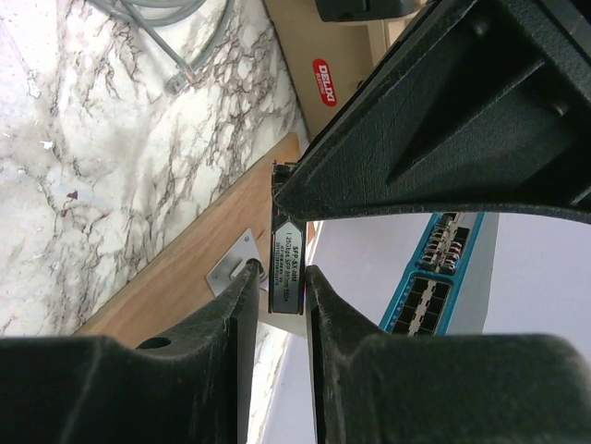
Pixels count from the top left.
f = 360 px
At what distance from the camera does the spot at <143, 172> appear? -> 36.7 cm.
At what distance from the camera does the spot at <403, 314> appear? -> 25.3 cm.
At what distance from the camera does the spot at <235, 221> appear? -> 49.4 cm.
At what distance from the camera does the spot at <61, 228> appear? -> 30.7 cm.
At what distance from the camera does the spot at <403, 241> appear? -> 71.1 cm.
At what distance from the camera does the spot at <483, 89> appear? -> 9.5 cm.
